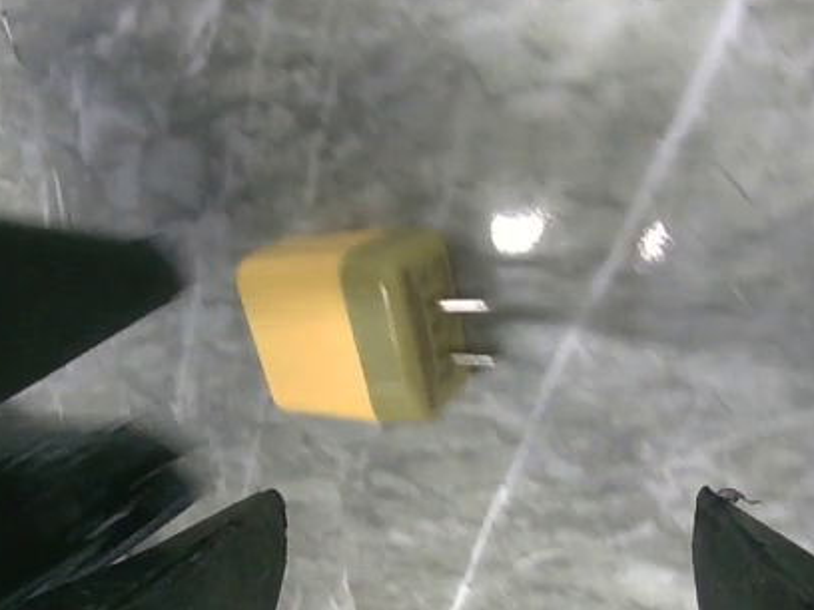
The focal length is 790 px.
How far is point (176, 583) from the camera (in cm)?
10.4
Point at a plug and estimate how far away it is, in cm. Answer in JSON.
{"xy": [358, 319], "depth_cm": 17.1}
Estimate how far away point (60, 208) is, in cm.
22.6
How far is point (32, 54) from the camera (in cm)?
20.4
